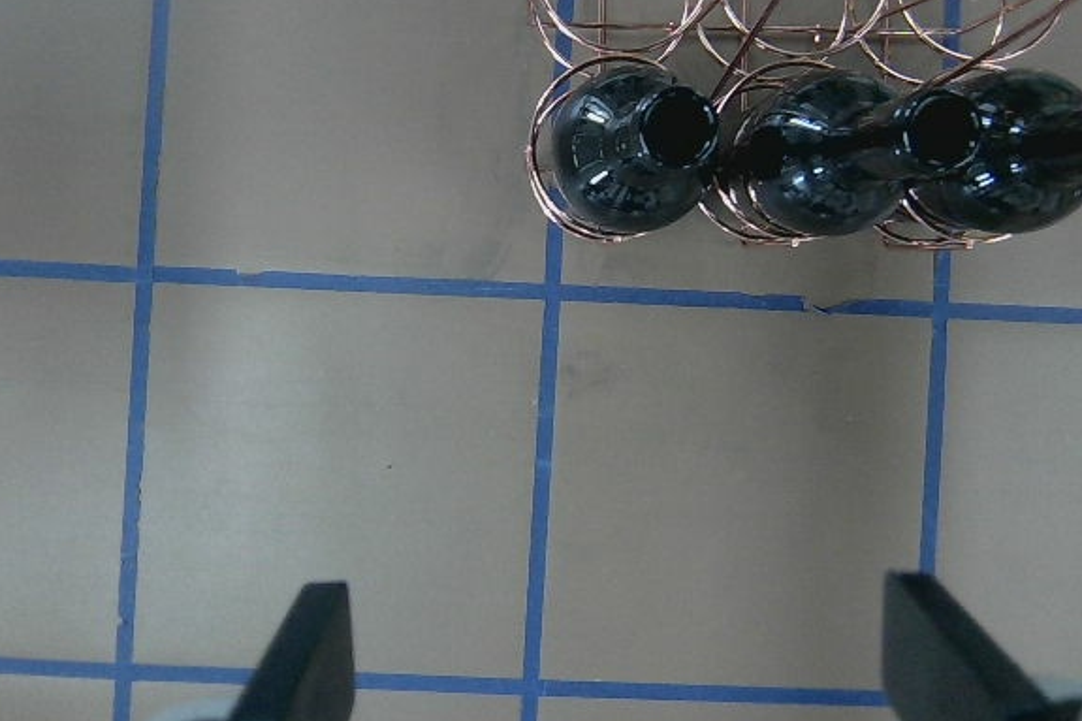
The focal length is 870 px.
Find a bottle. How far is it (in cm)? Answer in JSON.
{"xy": [1050, 142], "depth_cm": 33.9}
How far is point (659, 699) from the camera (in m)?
0.523
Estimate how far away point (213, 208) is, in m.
0.517
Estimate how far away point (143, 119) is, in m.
0.516
